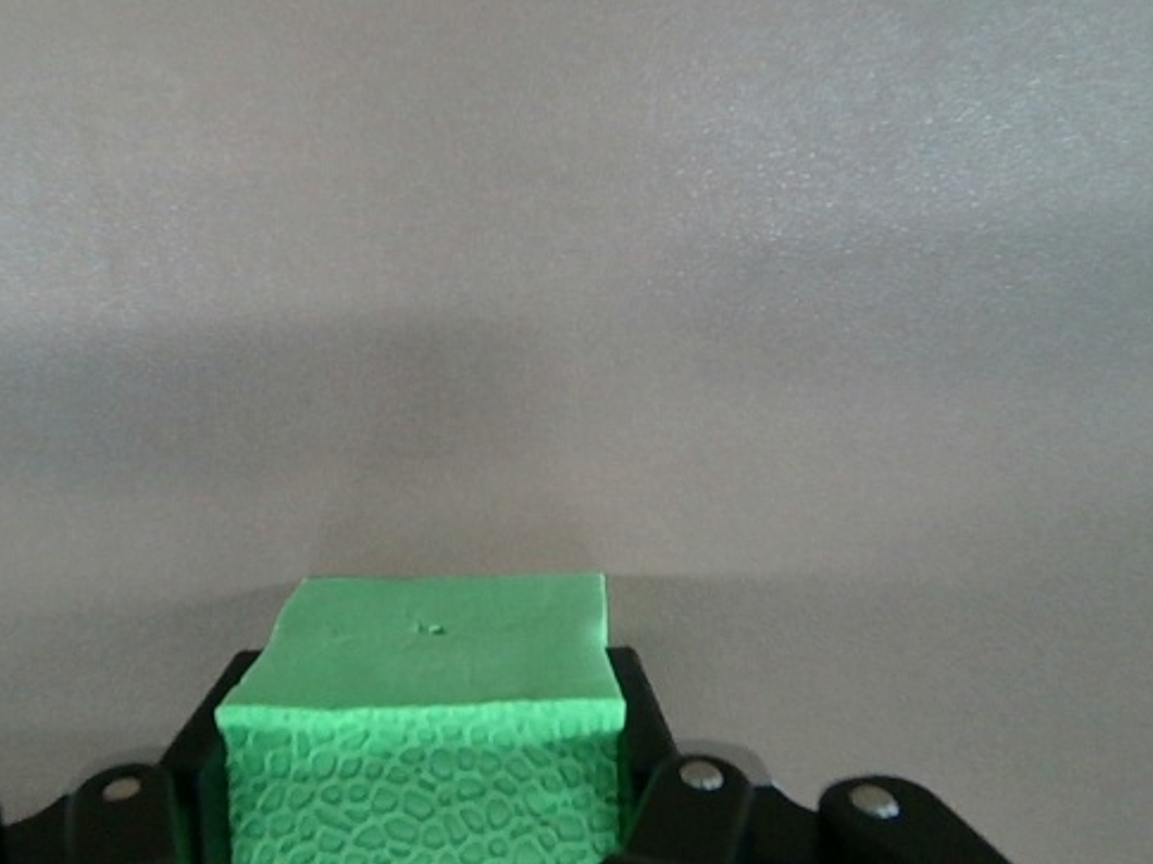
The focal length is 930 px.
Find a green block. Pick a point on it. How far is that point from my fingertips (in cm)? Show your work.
Where the fingertips would meet: pixel (435, 689), depth ≈ 16.4 cm
Green block: pixel (425, 729), depth ≈ 12.6 cm
Ahead = object depth − fingertip depth = 12.6 − 16.4 = -3.8 cm
Right of the fingertips ≈ 0.1 cm
Down from the fingertips ≈ -0.8 cm
Straight-line distance = √(ahead² + right² + down²) = √((-3.8)² + 0.1² + (-0.8)²) = 3.9 cm
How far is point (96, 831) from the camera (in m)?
0.103
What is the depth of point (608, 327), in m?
0.179
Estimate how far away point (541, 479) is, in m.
0.182
